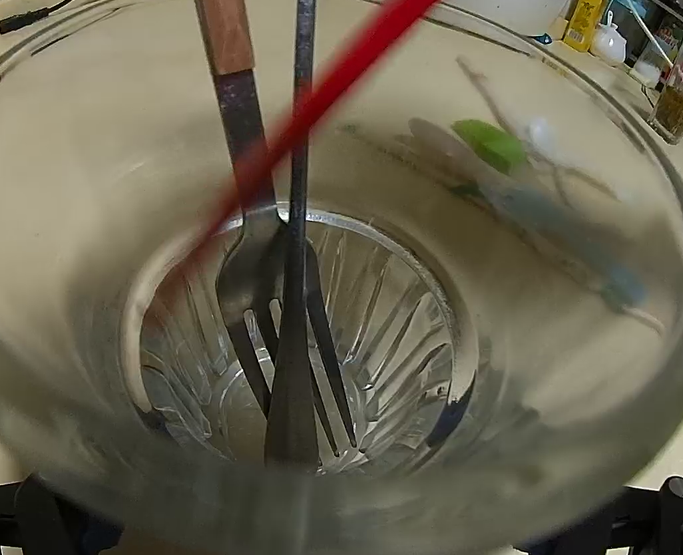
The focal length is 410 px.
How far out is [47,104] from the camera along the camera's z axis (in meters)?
0.203

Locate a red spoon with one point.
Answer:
[391, 26]

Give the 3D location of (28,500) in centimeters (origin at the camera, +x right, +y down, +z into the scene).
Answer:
(-6.1, 4.5, 5.4)

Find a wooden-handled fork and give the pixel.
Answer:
[251, 253]

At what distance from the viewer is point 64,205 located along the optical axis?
0.155m

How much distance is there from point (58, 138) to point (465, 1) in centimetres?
42.3

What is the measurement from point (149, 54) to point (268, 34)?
0.348 ft

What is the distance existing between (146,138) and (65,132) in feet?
0.186

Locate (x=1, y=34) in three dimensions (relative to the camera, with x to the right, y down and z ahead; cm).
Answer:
(-38.9, -28.7, 28.5)

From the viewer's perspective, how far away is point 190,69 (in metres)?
0.247

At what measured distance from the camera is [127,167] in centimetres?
17.6

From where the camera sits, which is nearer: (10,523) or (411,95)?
(10,523)

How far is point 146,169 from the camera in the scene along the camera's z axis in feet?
0.583

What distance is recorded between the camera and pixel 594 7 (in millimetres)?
477

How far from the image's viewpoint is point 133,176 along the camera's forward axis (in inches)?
6.82

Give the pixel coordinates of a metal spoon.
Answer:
(308, 26)

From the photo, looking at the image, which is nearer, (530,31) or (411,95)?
(411,95)

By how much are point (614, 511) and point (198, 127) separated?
238 mm

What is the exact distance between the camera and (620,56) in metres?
0.539
